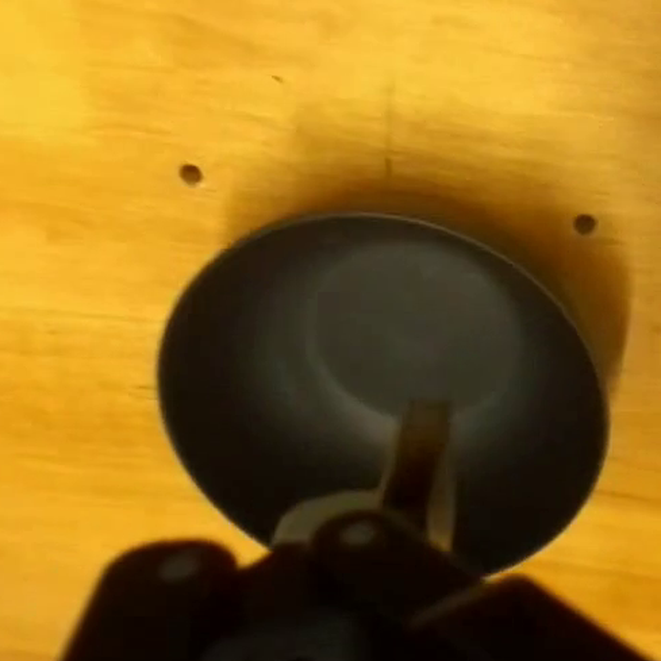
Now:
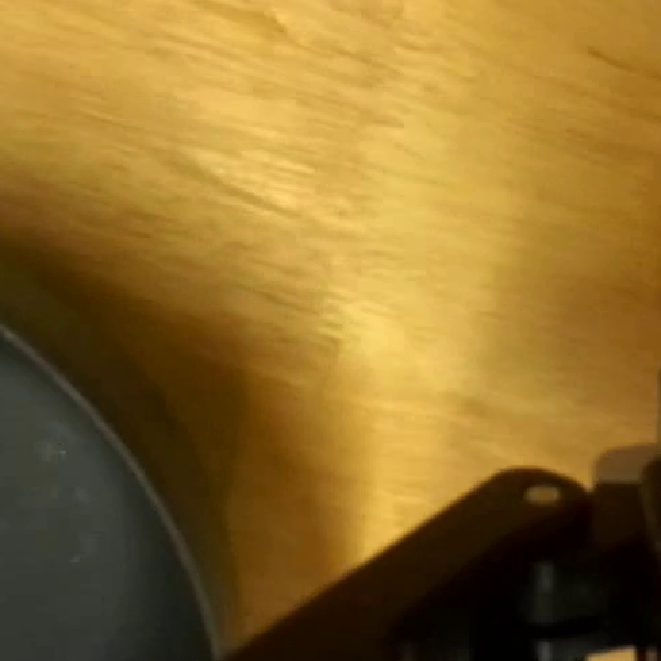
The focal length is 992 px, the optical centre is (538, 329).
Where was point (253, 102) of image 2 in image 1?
out of view
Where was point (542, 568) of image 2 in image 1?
on the gripper
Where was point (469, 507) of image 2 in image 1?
on the gripper
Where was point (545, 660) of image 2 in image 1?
on the gripper
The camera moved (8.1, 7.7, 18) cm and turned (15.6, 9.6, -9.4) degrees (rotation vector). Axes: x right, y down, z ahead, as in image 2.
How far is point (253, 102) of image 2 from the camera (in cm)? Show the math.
Same point in image 1: out of view, so can't triangulate
Depth ≈ 20.3 cm
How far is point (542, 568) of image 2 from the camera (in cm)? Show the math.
Same point in image 1: it moves with the camera, so can't triangulate
Depth ≈ 11.3 cm
